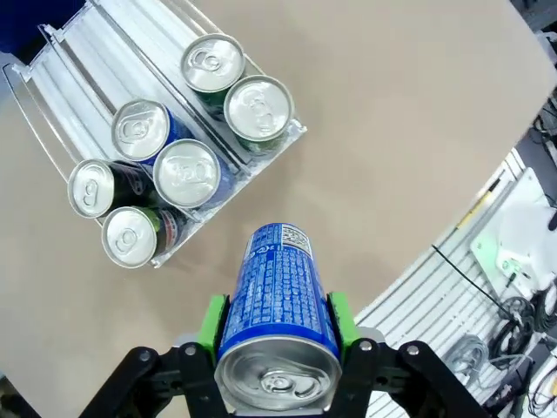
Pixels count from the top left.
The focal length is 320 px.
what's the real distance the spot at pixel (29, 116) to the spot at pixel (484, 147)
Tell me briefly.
Estimated: 67.9 cm.
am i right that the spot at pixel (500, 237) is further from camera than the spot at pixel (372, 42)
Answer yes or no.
yes
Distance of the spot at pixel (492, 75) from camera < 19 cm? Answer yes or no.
no
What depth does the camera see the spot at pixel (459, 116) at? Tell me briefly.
Approximately 38.2 cm.
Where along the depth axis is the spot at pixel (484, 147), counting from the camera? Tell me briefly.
38.8 cm from the camera.
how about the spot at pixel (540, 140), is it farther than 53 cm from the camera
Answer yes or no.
yes
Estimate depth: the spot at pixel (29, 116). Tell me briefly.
Around 34.5 cm.
